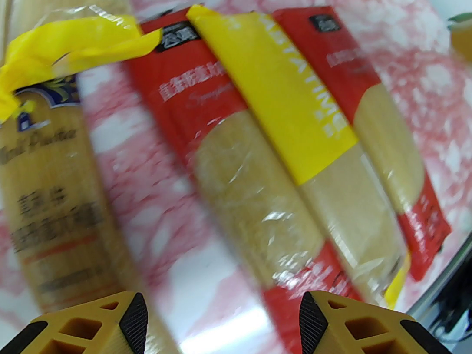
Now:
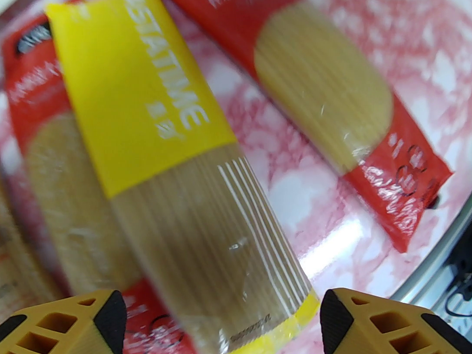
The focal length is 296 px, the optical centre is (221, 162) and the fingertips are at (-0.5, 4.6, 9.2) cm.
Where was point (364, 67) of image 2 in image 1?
[410, 143]
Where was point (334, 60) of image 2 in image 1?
[398, 134]
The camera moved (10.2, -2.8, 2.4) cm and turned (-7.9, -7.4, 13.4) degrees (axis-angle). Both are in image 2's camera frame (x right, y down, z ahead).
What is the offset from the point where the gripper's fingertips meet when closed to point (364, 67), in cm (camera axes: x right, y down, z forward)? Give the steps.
Match in image 1: (410, 143)
Lens distortion: too large to triangulate
Estimated depth: about 18.3 cm
Right of the camera: about 10.2 cm
Down from the camera: about -6.7 cm
Offset = (right, down, depth) - fingertips = (10.2, -6.7, 18.3) - (-0.5, 4.6, 9.2) = (10.7, -11.3, 9.1) cm
Between the fingers? no
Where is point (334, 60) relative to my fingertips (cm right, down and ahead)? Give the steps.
Match in image 1: (398, 134)
Lens distortion: too large to triangulate
Estimated depth: about 17.8 cm
Right of the camera: about 7.6 cm
Down from the camera: about -6.8 cm
Offset = (right, down, depth) - fingertips = (7.6, -6.8, 17.8) - (-0.5, 4.6, 9.2) = (8.1, -11.4, 8.6) cm
Between the fingers? no
